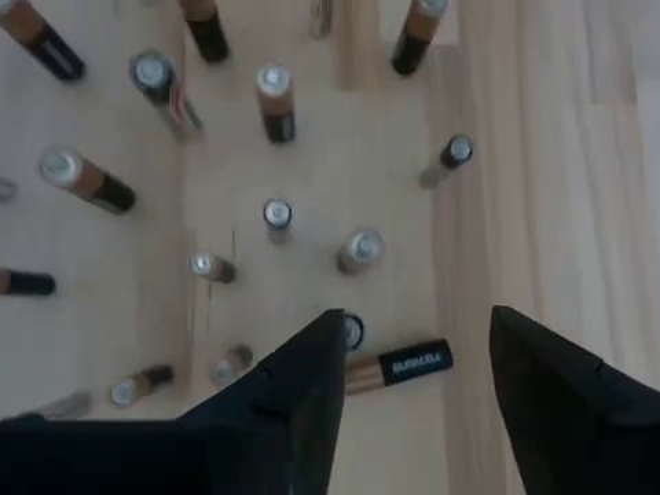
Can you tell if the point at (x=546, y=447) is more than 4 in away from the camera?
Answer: No
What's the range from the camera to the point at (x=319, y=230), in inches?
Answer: Roughly 8.1 in
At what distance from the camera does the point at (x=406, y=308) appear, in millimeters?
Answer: Roughly 202 mm
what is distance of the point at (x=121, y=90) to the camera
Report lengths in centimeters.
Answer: Roughly 20.9 cm
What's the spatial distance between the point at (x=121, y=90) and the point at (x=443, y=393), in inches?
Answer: Roughly 7.9 in
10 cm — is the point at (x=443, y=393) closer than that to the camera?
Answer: No
